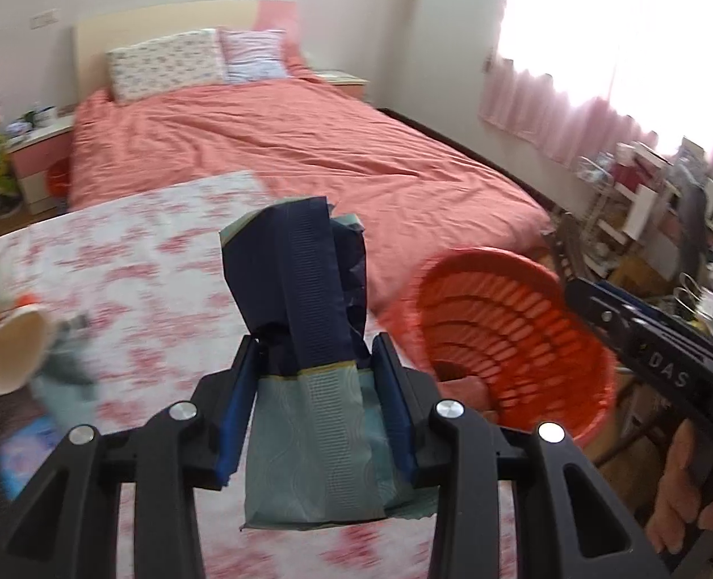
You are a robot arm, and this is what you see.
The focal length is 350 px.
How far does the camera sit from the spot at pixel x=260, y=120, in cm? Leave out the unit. 133.7
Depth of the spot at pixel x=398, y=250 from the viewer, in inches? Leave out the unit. 31.2
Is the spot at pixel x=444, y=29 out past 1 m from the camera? Yes.
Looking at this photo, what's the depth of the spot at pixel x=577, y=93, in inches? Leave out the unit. 65.6
